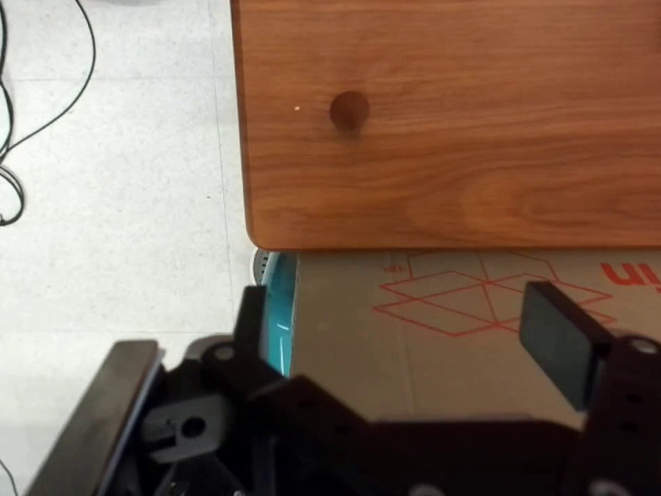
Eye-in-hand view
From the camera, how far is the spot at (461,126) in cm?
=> 32.4
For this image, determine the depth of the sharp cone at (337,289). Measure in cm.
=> no sharp cone visible
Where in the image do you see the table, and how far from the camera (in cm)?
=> (492,164), 33.3 centimetres
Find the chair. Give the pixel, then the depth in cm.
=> not in this picture
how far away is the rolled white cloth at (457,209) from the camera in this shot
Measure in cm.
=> not found
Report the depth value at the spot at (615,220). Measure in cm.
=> 34.5
